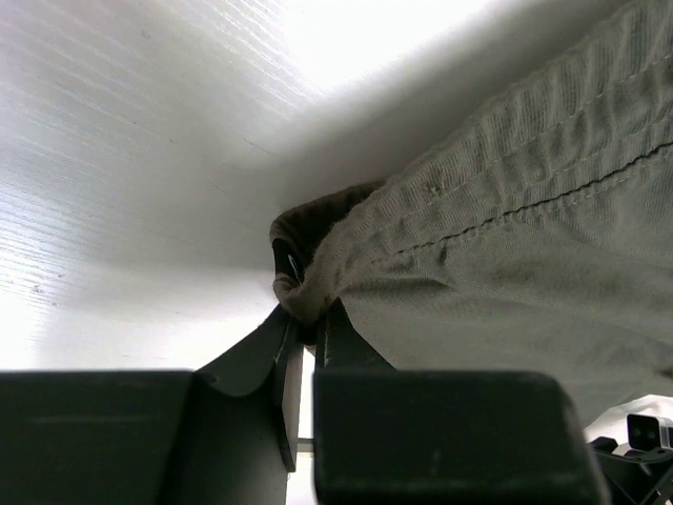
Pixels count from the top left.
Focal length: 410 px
the point at column 441, row 121 distance to camera - 12.0 cm
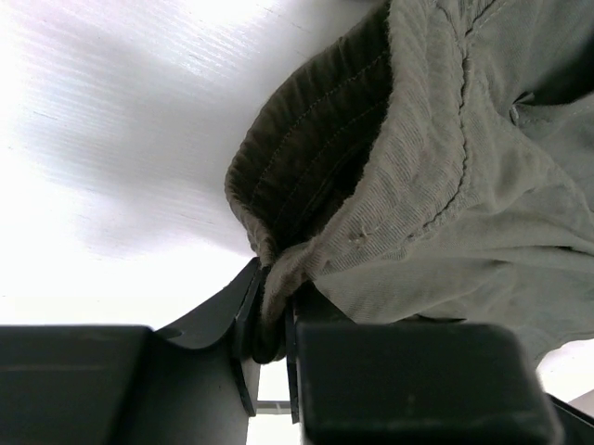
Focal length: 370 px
the point at column 362, row 275 distance to camera - 22.8 cm
